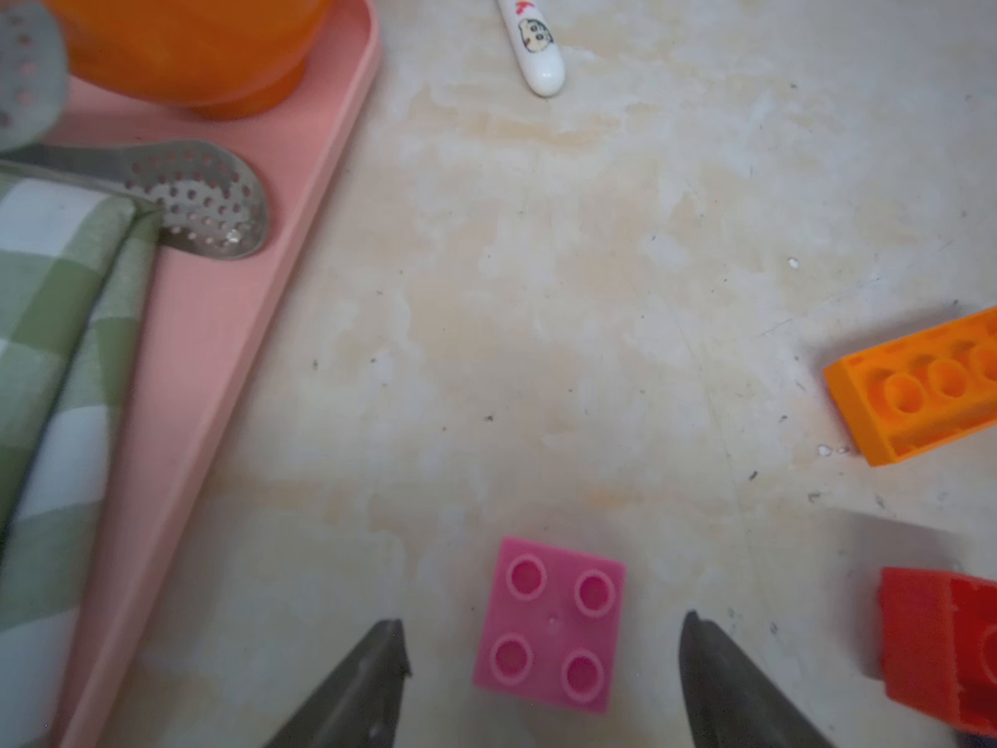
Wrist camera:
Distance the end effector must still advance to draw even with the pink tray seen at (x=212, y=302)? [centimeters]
6.7cm.
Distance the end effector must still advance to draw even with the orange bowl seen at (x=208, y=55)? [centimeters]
8.1cm.
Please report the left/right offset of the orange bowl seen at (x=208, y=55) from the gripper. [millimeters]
Left by 90mm.
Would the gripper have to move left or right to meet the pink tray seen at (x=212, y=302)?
Left.
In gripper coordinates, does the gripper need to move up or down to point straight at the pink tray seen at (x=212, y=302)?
Up.
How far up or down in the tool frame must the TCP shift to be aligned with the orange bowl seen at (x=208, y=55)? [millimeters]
Up by 115mm.
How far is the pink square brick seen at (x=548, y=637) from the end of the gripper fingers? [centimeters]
0.6cm.
